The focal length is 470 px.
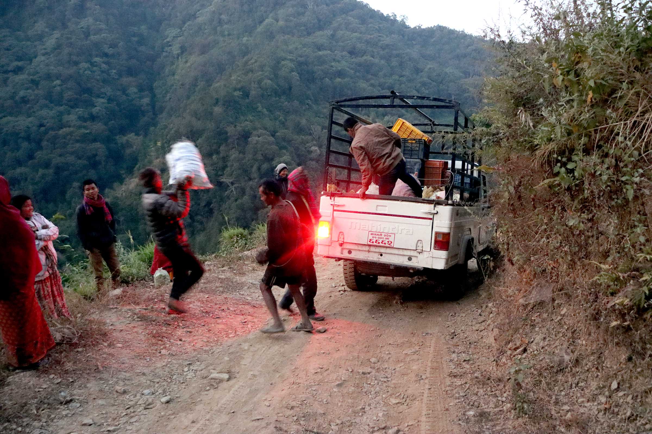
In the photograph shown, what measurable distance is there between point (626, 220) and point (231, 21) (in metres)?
52.3

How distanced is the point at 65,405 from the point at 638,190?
420cm

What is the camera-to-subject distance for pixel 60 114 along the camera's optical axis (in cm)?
3475

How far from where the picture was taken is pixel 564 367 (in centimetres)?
330

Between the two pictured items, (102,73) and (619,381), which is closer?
(619,381)

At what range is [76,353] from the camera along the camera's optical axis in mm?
4062

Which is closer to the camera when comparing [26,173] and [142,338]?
[142,338]

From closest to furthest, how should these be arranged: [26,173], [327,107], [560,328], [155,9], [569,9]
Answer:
[560,328] < [569,9] < [26,173] < [327,107] < [155,9]

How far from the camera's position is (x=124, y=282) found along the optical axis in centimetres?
676

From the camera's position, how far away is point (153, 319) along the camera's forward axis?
5055 mm

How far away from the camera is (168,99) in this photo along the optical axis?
134ft

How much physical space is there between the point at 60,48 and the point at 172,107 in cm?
1043

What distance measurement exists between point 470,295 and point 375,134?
8.58ft

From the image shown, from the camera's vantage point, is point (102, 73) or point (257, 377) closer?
point (257, 377)

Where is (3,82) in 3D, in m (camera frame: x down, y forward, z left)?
(-10.39, 36.28, 24.81)

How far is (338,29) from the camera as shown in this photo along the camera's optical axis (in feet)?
160

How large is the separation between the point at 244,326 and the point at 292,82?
35003 mm

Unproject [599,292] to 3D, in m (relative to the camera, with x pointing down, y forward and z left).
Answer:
(0.51, 3.20, -1.85)

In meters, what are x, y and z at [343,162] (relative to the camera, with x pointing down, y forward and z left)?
(-1.00, 8.70, -0.32)

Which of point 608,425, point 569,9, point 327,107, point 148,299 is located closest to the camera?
point 608,425

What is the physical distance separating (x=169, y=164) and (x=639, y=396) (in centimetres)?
426

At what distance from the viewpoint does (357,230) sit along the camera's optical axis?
19.2 ft

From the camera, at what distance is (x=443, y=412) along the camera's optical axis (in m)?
3.35
